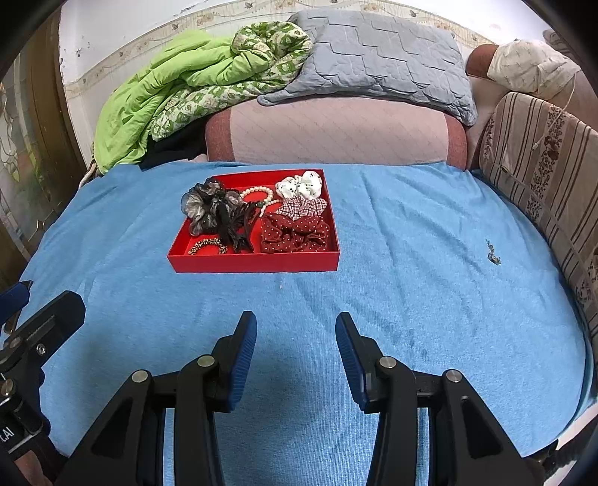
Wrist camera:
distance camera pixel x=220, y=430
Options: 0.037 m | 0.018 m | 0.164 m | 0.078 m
0.164 m
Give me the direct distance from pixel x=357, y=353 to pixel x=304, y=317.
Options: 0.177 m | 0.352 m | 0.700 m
0.177 m
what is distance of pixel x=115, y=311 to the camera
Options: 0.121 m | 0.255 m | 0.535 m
0.255 m
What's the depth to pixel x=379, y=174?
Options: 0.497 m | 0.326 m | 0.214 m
0.497 m
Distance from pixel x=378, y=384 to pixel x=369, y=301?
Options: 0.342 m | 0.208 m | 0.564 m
0.208 m
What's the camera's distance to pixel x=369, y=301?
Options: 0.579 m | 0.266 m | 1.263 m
0.266 m
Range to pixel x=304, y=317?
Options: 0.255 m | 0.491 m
0.255 m
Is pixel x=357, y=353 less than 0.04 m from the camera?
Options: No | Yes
No
